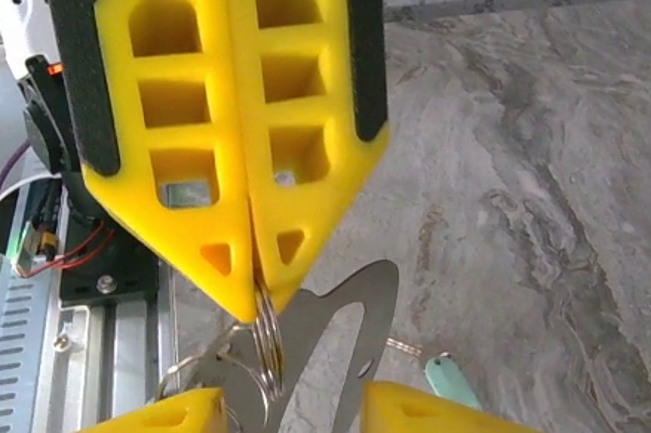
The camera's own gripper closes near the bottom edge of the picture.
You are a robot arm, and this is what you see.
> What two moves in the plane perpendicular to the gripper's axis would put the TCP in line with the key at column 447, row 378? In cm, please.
10.1 right, then 19.3 down
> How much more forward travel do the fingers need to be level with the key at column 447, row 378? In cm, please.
21.4
